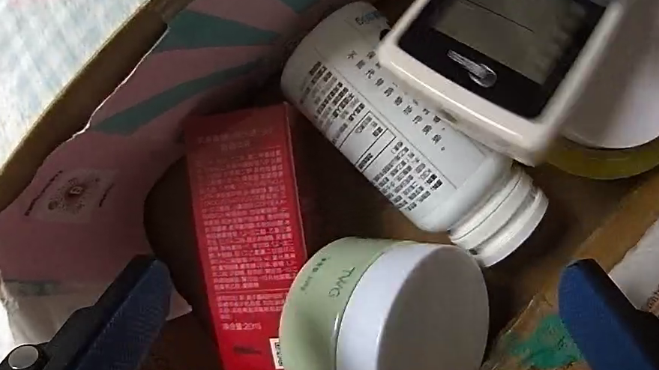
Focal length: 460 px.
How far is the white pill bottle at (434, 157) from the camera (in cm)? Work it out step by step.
Real size ≈ 10.7 cm
Opposite edges: (310, 32), (521, 245)
Apparent size = √((521 − 310)² + (245 − 32)²) = 300 px
Depth = focal length × real size / apparent size = 460 × 10.7 / 300 = 16.4 cm
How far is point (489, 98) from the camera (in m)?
0.127
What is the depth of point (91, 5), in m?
0.216
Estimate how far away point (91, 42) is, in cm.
21.4
